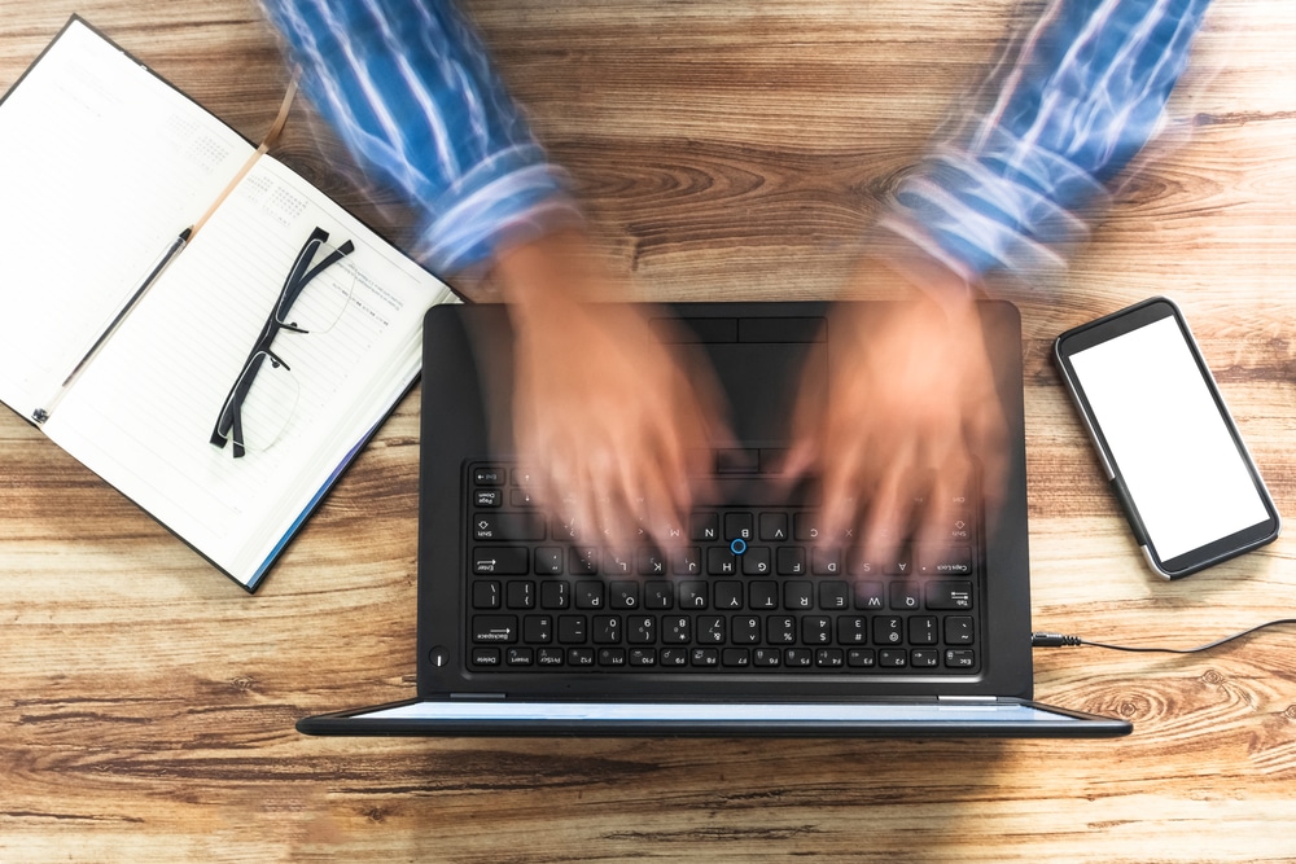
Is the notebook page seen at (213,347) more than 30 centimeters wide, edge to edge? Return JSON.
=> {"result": false}
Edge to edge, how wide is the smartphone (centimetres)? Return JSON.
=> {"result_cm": 7.4}
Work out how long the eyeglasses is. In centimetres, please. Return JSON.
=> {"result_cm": 13.6}
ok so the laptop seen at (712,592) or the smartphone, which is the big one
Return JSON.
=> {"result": "laptop"}
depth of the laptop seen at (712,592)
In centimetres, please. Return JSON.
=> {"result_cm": 65.2}
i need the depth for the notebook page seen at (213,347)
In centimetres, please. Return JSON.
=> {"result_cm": 69.7}
